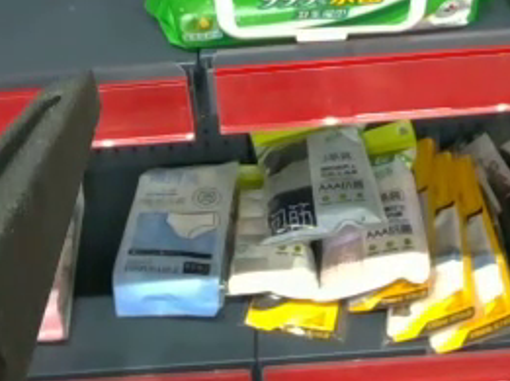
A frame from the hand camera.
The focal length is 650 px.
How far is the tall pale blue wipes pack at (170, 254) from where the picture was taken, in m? 0.726
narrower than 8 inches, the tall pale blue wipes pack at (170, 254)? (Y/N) Y
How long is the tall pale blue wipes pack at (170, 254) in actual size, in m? 0.173
